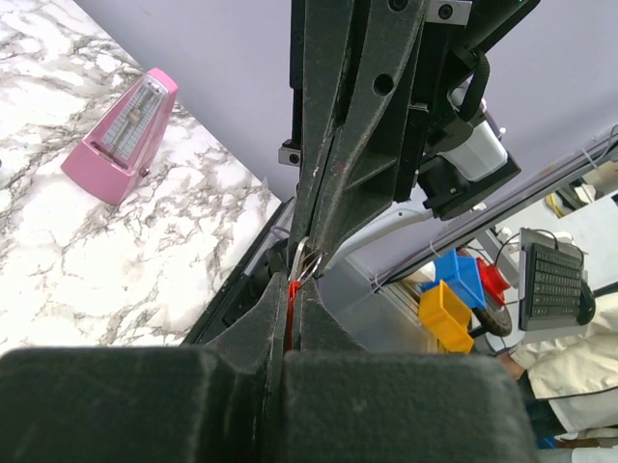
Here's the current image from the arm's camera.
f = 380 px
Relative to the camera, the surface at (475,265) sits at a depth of 120.8 centimetres.
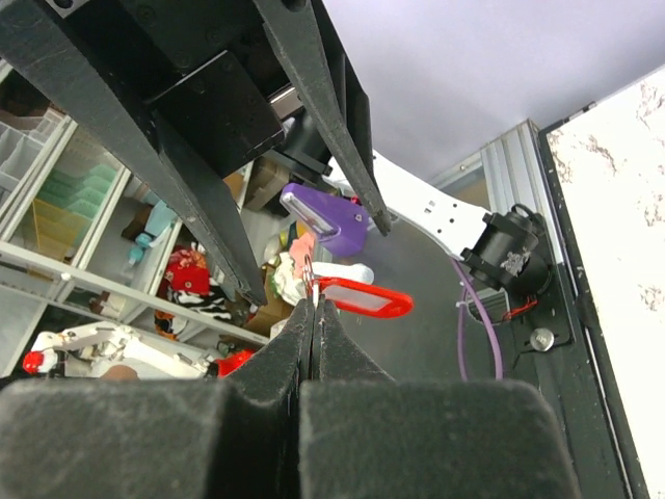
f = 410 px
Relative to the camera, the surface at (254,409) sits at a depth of 4.2 centimetres.
